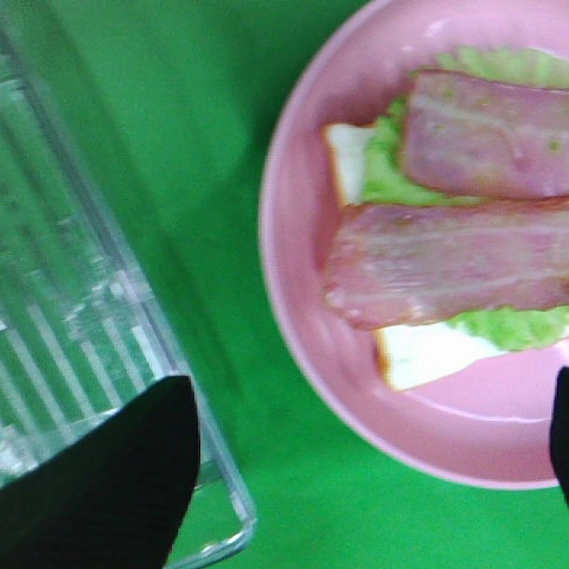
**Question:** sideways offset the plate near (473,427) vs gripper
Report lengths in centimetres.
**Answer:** 4.6 centimetres to the right.

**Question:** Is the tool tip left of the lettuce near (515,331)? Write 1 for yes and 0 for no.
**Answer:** 1

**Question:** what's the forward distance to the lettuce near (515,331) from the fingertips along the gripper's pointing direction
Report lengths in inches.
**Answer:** Roughly 4.2 inches.

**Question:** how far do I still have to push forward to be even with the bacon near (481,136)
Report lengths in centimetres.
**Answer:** Roughly 11.5 centimetres.

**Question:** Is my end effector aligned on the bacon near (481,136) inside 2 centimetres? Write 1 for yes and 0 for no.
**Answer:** 0

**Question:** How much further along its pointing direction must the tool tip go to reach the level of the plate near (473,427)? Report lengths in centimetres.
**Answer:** Roughly 11.0 centimetres.

